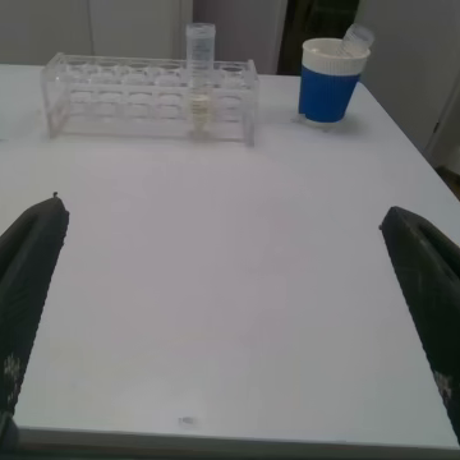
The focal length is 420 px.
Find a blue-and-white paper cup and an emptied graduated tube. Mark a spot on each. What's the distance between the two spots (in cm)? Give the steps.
Blue-and-white paper cup: pixel (330, 68), depth: about 47.3 cm
Emptied graduated tube: pixel (199, 31), depth: about 42.7 cm
Offset across the image: about 15.2 cm
Depth offset = 47.3 - 42.7 = 4.6 cm
Straight-line distance = sqrt(offset across the image^2 + depth offset^2) = sqrt(15.2^2 + 4.6^2) = 15.9 cm
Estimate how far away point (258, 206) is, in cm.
39.1
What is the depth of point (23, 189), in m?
0.402
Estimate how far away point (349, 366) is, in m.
0.262
